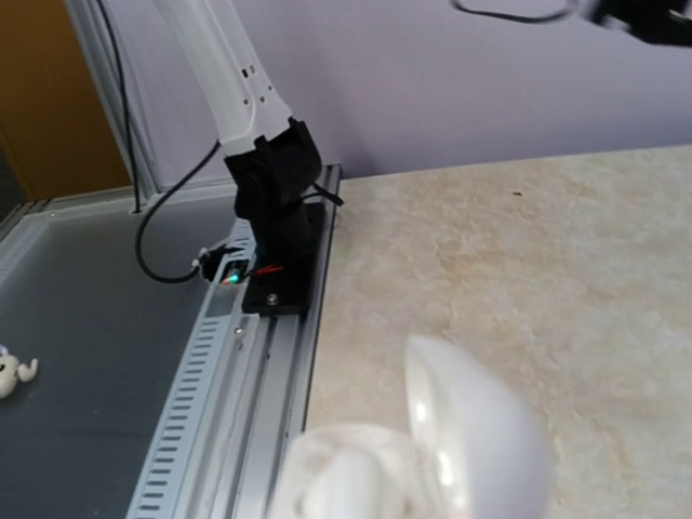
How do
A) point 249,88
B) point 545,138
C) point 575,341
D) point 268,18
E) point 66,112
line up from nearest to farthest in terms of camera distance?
point 575,341, point 249,88, point 268,18, point 545,138, point 66,112

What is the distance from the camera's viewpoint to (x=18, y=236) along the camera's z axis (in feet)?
2.631

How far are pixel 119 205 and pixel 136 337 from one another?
330mm

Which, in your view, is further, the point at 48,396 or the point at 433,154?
the point at 433,154

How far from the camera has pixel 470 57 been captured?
2.256 ft

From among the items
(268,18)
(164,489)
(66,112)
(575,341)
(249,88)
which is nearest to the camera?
(164,489)

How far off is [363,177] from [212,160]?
0.224 metres

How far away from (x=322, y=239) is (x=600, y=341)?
0.326 meters

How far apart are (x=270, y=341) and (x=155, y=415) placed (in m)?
0.128

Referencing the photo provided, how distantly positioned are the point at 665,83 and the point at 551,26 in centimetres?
19.0

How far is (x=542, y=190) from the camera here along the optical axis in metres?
0.647

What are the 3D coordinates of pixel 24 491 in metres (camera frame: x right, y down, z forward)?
(-0.269, 0.197, 0.411)

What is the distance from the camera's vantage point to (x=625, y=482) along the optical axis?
336mm

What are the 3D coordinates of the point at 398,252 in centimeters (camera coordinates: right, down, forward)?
(6.3, -0.8, 59.7)

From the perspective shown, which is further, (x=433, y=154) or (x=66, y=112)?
(x=66, y=112)

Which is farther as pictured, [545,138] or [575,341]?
[545,138]

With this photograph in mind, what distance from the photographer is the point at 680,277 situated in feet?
1.583

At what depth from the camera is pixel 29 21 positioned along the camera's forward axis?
992 millimetres

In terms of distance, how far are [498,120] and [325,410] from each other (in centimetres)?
49.2

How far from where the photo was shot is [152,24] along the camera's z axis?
2.246 feet

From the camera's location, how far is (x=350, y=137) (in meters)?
0.773

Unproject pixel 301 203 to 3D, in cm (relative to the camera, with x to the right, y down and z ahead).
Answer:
(-4.2, -5.9, 57.8)

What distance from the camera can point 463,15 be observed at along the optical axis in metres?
0.656
